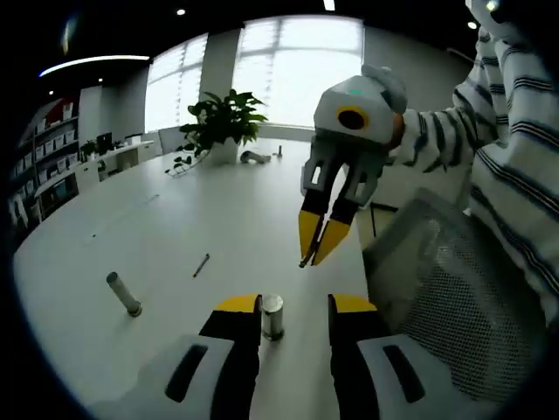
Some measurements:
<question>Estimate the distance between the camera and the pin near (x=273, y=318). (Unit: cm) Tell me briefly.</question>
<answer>Depth: 14.7 centimetres.</answer>
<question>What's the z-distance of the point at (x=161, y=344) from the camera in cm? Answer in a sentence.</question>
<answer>The depth is 13.2 centimetres.</answer>
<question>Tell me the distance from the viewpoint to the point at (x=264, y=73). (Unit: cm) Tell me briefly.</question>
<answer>Close to 198.4 centimetres.</answer>
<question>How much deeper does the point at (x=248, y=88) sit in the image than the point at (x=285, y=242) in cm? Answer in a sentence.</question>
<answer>I'd say 178.9 centimetres.</answer>
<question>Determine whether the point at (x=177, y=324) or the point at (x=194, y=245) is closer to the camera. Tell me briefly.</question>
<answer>Should be the point at (x=177, y=324).</answer>
